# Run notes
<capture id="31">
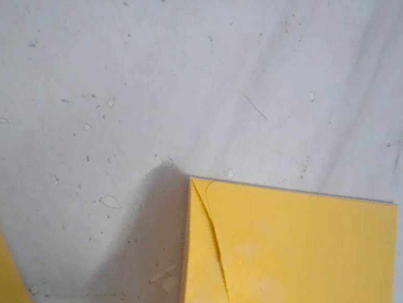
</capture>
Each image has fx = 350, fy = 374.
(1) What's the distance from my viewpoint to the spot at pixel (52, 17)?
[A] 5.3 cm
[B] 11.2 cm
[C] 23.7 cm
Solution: [B]
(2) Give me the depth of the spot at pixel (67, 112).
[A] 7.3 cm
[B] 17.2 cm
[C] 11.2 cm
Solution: [C]
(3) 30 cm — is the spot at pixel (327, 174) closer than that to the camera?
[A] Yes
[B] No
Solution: [A]
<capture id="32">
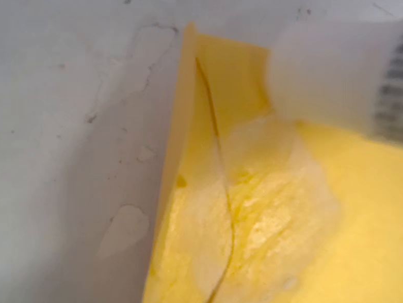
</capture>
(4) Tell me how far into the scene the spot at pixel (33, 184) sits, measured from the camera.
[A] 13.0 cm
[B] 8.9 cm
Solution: [B]
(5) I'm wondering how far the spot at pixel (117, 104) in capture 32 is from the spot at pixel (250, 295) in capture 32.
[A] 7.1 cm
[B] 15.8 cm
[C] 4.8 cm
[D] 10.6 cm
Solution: [A]
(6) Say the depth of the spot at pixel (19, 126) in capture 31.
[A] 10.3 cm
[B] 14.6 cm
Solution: [A]
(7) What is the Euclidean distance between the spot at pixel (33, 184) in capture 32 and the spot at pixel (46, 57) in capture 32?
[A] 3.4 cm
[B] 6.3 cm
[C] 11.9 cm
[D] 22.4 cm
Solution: [A]
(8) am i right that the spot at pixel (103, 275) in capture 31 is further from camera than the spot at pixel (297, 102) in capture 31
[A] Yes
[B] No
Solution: [B]
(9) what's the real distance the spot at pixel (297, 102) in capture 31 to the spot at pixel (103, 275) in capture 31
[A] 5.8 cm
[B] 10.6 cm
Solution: [B]
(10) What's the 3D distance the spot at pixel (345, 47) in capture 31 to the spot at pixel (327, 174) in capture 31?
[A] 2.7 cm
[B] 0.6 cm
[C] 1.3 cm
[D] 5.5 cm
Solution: [D]
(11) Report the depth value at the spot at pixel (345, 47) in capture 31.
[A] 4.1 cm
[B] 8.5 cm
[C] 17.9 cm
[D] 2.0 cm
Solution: [C]
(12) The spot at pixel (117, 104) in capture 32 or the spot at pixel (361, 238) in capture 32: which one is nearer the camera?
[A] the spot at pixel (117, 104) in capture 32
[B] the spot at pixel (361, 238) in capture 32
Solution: [A]
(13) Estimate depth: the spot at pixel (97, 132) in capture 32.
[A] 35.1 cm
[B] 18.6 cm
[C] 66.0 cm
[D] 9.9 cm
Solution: [D]
